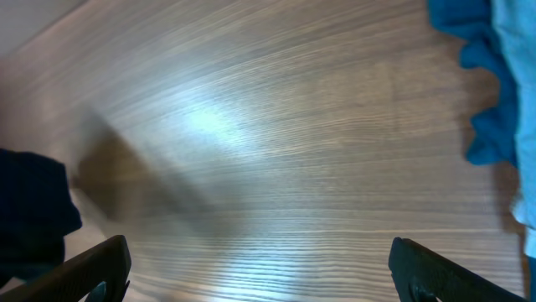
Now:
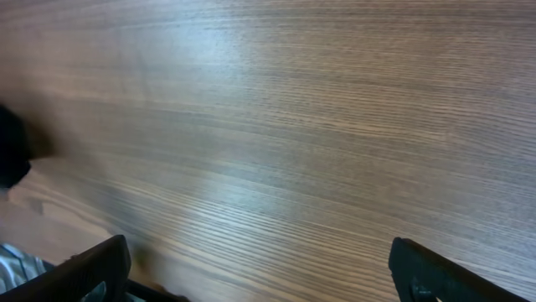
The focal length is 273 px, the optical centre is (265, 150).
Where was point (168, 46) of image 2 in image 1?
[163, 131]
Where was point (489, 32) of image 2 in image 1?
[334, 72]
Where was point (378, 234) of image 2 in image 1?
[326, 227]
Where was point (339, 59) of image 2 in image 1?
[262, 111]
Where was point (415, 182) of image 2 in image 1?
[334, 177]
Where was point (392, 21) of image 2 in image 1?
[283, 81]
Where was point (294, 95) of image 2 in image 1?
[242, 140]
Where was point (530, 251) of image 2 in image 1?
[426, 206]
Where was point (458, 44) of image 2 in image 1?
[322, 83]
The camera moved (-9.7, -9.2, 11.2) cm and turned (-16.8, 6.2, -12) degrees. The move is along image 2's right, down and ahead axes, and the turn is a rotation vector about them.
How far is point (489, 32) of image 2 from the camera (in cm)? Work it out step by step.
Match in image 1: (334, 72)
Lens distortion: small
Without the rotation = (334, 72) rotated by (16.8, -6.2, 12) degrees = (335, -6)
Parallax in x = 335 - 489 = -154 px
Pixels from centre = 335 - 265 = 70 px
Depth = (focal length * move right - pixels from centre * move ahead) / parallax = (273 * (-9.7) - 70 * 11.2) / (-154) = (-2648.1 - 784) / (-154) = -3432.1 / (-154) = 22.3 cm
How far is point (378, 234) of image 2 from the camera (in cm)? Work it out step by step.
Match in image 1: (326, 227)
Lens distortion: small
Without the rotation = (326, 227) rotated by (16.8, -6.2, 12) degrees = (286, 152)
Parallax in x = 286 - 378 = -92 px
Pixels from centre = 286 - 265 = 21 px
Depth = (focal length * move right - pixels from centre * move ahead) / parallax = (273 * (-9.7) - 21 * 11.2) / (-92) = (-2648.1 - 235.2) / (-92) = -2883.3 / (-92) = 31.3 cm
